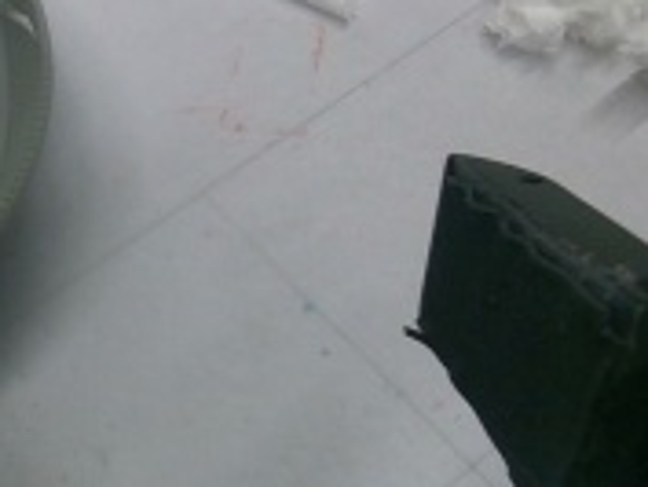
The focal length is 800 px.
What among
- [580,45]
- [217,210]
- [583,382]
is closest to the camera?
[583,382]

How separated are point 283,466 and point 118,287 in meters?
0.059

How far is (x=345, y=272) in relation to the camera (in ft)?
0.649

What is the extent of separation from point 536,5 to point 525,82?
0.024 m

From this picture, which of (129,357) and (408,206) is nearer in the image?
(129,357)

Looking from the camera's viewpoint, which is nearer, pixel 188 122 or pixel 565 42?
pixel 188 122

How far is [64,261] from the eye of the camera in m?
0.192

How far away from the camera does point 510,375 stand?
0.326ft

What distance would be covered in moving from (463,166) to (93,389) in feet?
0.344

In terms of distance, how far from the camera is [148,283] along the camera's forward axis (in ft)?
0.627

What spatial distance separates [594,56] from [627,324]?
0.174 metres

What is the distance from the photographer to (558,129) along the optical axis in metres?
0.226

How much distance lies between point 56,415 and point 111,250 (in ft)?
0.148

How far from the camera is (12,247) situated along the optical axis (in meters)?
0.193

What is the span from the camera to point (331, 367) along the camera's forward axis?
0.605 ft

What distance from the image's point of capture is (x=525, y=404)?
9.6cm

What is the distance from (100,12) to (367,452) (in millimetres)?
154

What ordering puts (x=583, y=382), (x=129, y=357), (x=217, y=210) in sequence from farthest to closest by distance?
1. (x=217, y=210)
2. (x=129, y=357)
3. (x=583, y=382)

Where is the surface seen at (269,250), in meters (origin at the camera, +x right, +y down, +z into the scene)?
(-0.014, 0.002, 0.199)

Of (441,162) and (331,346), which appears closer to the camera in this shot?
(331,346)

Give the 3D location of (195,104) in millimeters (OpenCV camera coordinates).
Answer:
(-36, -39, 223)

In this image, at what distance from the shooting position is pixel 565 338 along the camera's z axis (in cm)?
9.0

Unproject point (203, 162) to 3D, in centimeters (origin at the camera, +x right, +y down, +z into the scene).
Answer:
(-3.3, -2.2, 21.2)
